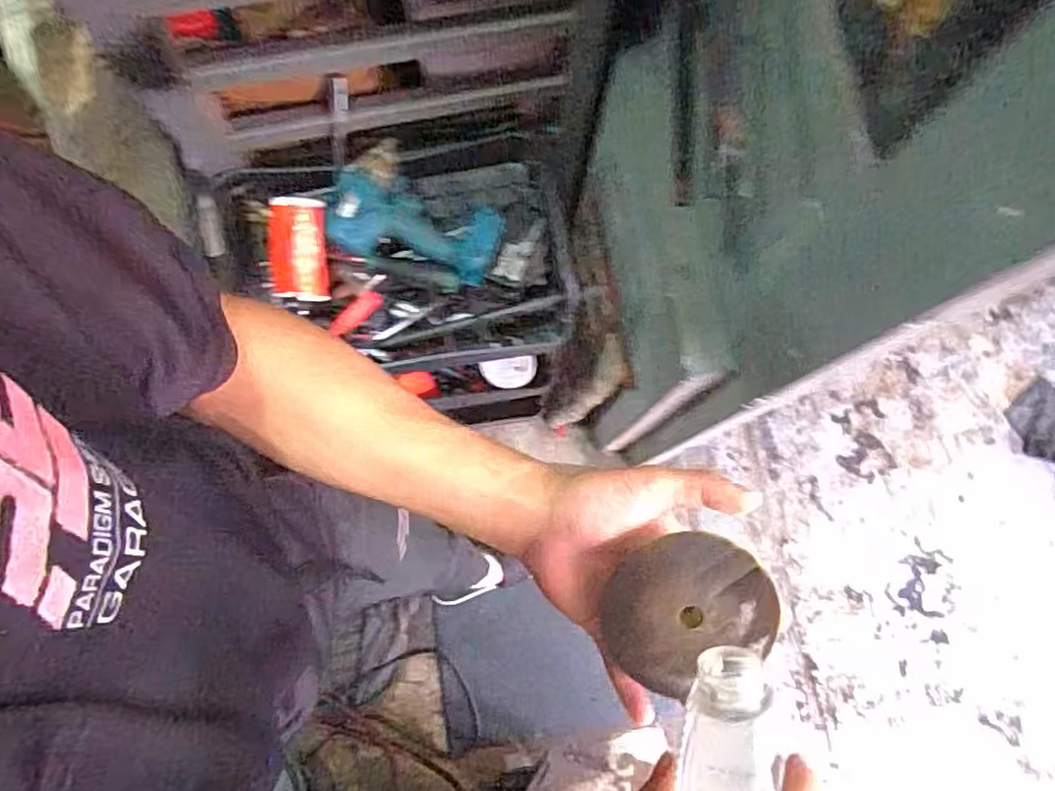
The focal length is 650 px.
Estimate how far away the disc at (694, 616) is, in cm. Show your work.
Endpoints: (598, 616), (781, 616)
Actual size: about 10.5 cm
Size in pixels = 781 - 598 = 183 px
Depth = focal length * actual size / size in pixels = 650 * 10.5 / 183 = 37.3 cm
